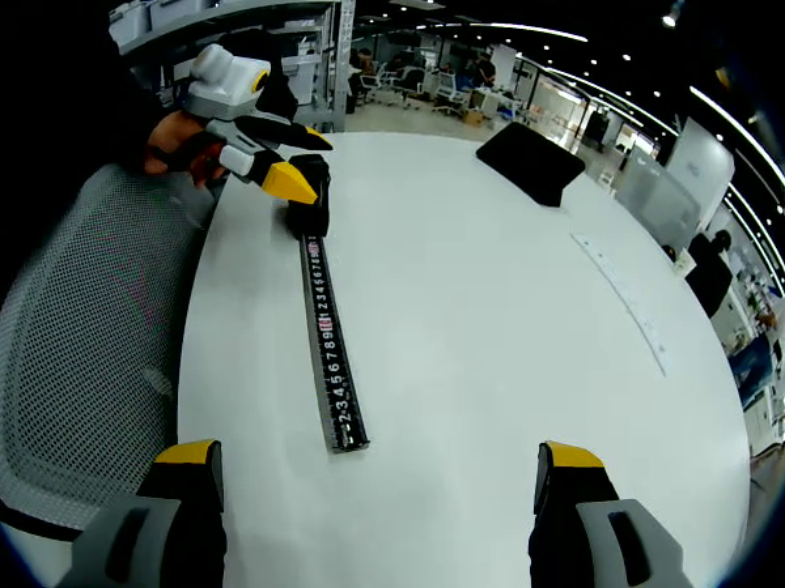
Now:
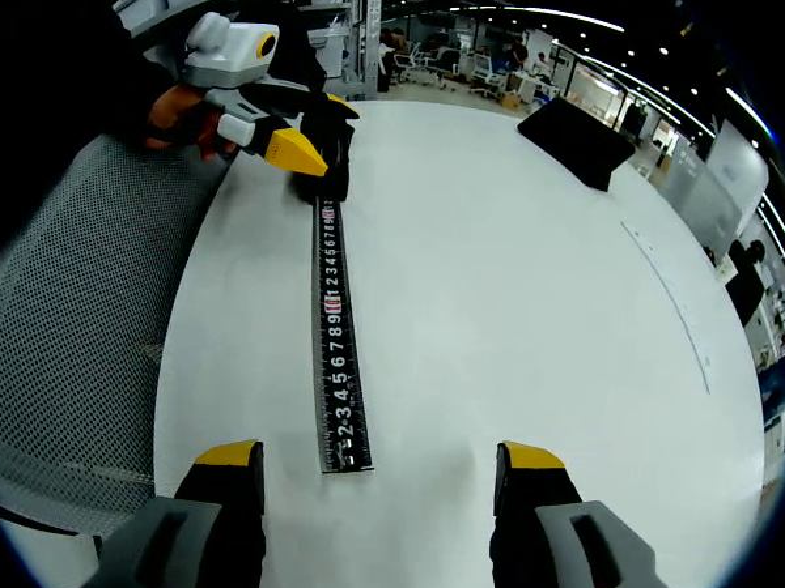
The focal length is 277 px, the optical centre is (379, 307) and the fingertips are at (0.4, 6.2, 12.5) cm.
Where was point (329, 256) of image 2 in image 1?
[318, 283]
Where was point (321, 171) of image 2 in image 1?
[311, 200]
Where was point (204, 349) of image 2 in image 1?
[216, 369]
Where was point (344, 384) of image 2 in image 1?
[341, 385]
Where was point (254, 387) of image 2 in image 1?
[262, 403]
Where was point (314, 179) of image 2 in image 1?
[304, 208]
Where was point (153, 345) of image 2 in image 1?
[163, 367]
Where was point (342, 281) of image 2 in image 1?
[330, 305]
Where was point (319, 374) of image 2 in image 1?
[321, 378]
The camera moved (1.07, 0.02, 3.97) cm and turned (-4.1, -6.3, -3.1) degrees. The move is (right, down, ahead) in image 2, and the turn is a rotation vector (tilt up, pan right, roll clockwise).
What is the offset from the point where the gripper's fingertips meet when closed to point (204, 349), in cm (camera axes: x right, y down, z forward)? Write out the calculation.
In image 1: (216, 369)
Lens distortion: significant, but it mostly cancels in the depth
Without the rotation = (216, 369) rotated by (4.1, 6.3, 3.1) degrees = (254, 338)
Parallax in x = 254 − 204 = 50 px
Pixels from centre = 254 − 379 = -125 px
Depth = (focal length × move right − pixels from centre × move ahead) / parallax = (277 × 1.07 − (-125) × 3.97) / 50 = (296.39 − (-496.25)) / 50 = 792.64 / 50 = 15.9 cm
Right of the camera ≈ -11.8 cm
Down from the camera ≈ 2.8 cm
From the fingertips = (right, down, depth) − fingertips = (-11.8, 2.8, 15.9) − (0.4, 6.2, 12.5) = (-12.2, -3.4, 3.4) cm
Would the fingertips close on that exact spot? no
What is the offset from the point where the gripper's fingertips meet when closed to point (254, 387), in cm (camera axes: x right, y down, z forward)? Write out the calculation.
In image 1: (262, 403)
Lens distortion: significant, but it mostly cancels in the depth
Without the rotation = (262, 403) rotated by (4.1, 6.3, 3.1) degrees = (294, 373)
Parallax in x = 294 − 254 = 40 px
Pixels from centre = 294 − 379 = -85 px
Depth = (focal length × move right − pixels from centre × move ahead) / parallax = (277 × 1.07 − (-85) × 3.97) / 40 = (296.39 − (-337.45)) / 40 = 633.84 / 40 = 15.8 cm
Right of the camera ≈ -7.9 cm
Down from the camera ≈ 5.0 cm
From the fingertips = (right, down, depth) − fingertips = (-7.9, 5.0, 15.8) − (0.4, 6.2, 12.5) = (-8.3, -1.2, 3.3) cm
Would the fingertips close on that exact spot? no
